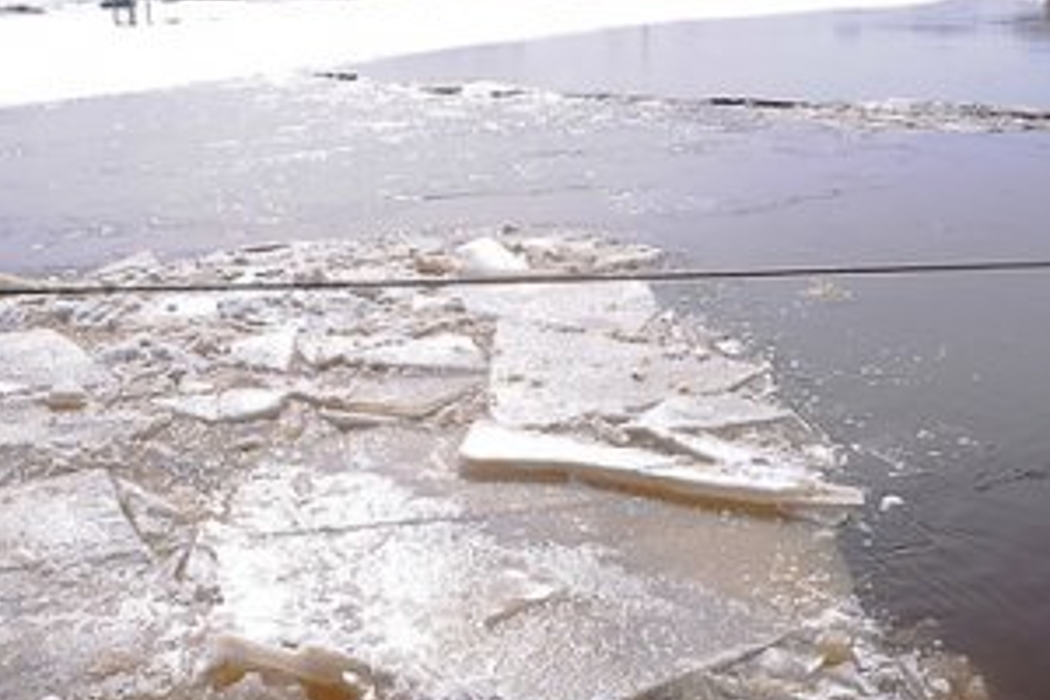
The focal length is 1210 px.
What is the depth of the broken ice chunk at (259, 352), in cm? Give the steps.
Opposite edges: (229, 350), (296, 350)
Actual size ≈ 33.1 cm
Apparent size = 296 - 229 = 67 px
Distance from the camera = focal length * actual size / apparent size = 1210 * 33.1 / 67 = 597.8 cm
